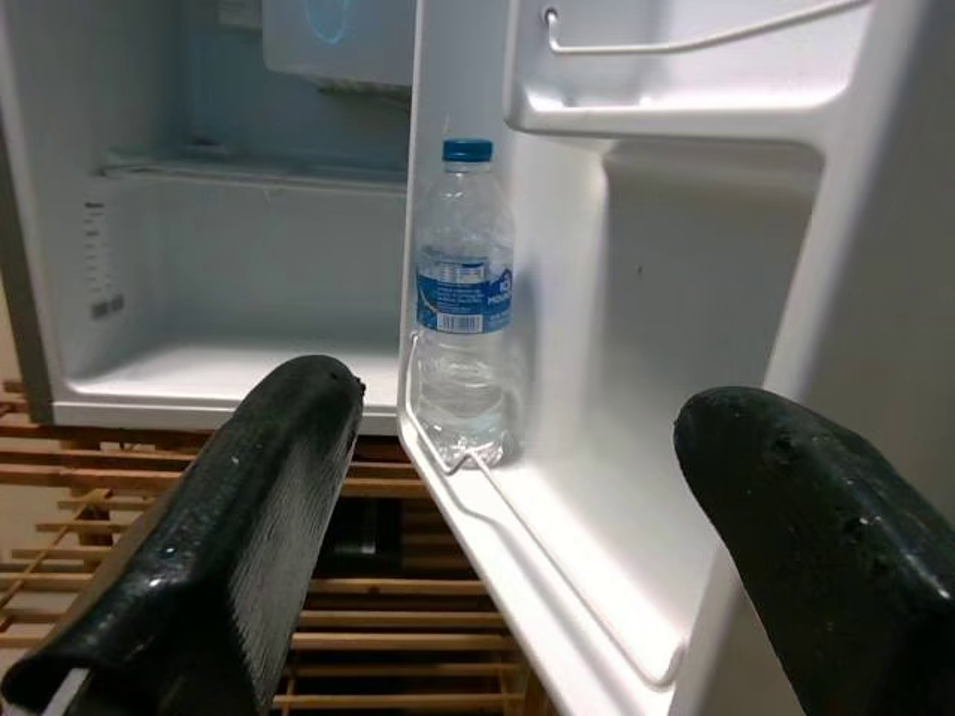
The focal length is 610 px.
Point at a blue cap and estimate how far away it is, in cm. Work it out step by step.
Location: (458, 149)
Edge pixels: (443, 150), (491, 150)
Size in pixels = 491 − 443 = 48 px
Real size ≈ 2.7 cm
Distance from the camera = focal length × real size / size in pixels = 610 × 2.7 / 48 = 34.3 cm
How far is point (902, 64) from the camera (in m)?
0.110
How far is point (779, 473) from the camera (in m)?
0.075
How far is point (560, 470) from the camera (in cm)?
37.6
